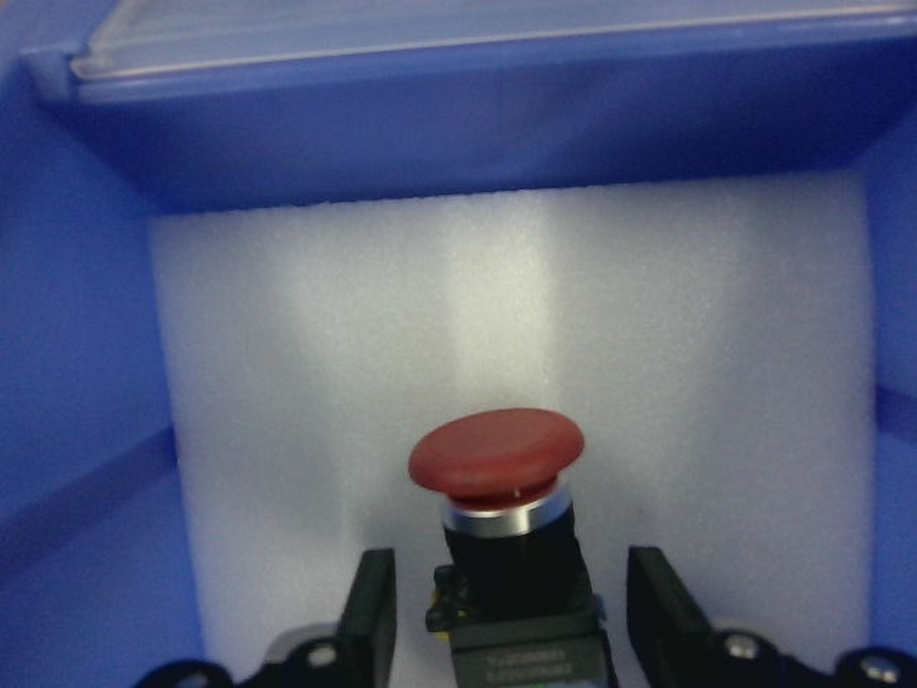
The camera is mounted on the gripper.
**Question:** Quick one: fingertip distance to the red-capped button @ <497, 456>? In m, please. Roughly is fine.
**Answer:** Distance from the claw tips to the red-capped button @ <497, 456> is estimated at 0.04 m.

